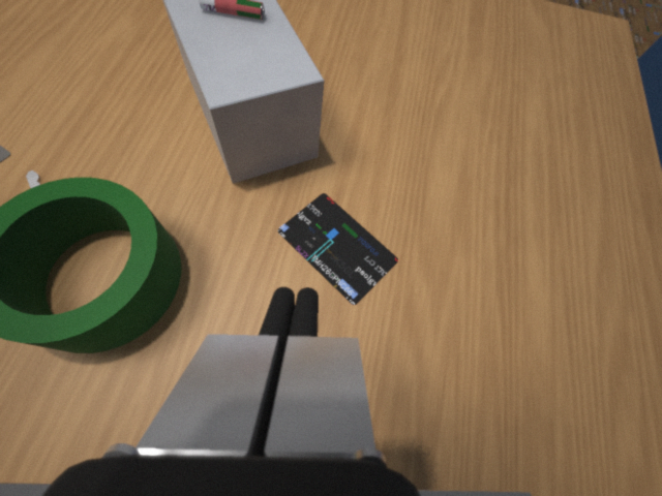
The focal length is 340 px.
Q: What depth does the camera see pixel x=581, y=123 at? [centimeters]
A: Somewhere near 35.2 centimeters.
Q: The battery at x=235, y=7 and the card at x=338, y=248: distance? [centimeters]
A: ~18.7 centimeters
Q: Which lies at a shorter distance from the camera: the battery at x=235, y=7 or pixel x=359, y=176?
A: Should be the battery at x=235, y=7.
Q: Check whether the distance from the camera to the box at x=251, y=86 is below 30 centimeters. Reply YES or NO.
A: YES.
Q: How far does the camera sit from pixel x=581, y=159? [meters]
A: 0.332 meters or so.
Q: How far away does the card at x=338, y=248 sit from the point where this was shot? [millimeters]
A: Maybe 269 millimeters.
